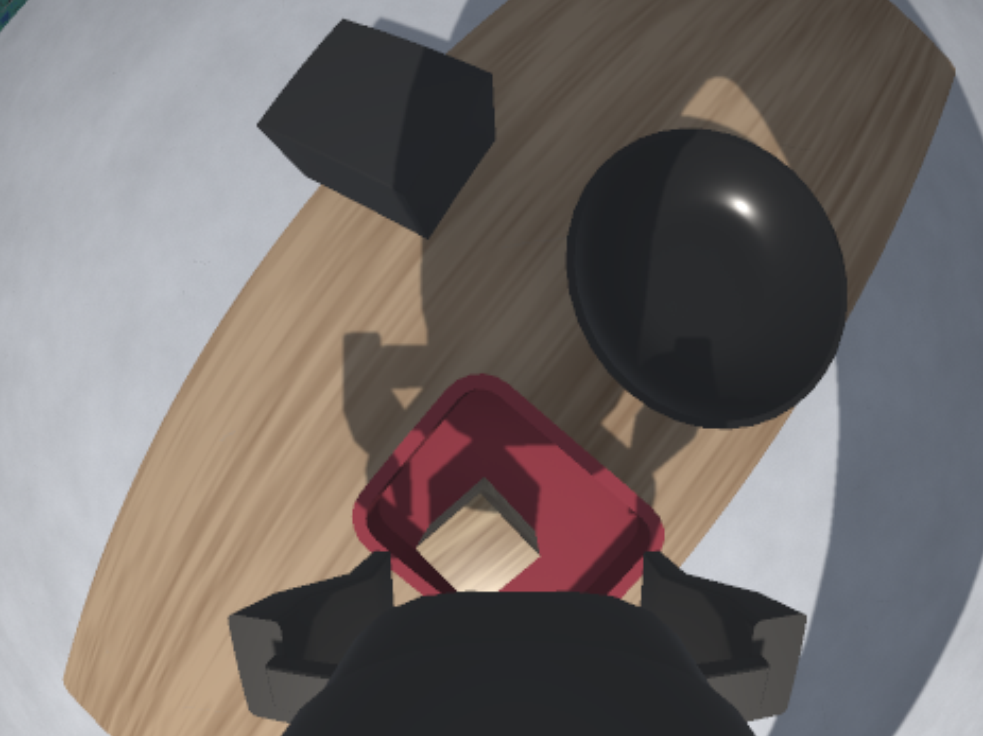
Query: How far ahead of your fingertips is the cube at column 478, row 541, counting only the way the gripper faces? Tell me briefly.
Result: Roughly 10 mm ahead of the tips.
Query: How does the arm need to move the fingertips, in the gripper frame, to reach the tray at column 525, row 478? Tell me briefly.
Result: The move is 3 mm to the right, 28 mm up and 40 mm forward.
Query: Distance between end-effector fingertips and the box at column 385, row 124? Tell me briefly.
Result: I'd put it at 155 mm.
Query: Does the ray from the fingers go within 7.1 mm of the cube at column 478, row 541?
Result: No
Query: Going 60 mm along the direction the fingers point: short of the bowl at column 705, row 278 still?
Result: No
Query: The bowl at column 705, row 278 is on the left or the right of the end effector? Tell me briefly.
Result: Easy: right.
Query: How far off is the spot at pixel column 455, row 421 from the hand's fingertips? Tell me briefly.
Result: 69 mm in a straight line.
